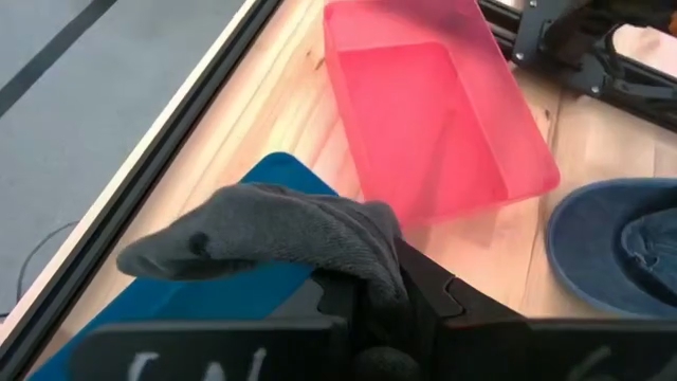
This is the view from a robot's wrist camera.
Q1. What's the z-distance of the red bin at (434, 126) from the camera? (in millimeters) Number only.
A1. 406

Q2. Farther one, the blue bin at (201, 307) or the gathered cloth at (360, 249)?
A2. blue bin

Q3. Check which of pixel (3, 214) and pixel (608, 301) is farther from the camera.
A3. pixel (3, 214)

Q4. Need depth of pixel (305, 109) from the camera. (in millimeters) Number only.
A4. 388

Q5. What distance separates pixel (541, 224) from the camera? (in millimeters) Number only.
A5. 383

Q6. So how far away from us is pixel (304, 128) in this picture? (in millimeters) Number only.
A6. 380

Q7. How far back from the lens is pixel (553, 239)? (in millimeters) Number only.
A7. 372

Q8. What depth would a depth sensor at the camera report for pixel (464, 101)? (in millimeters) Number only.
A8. 425

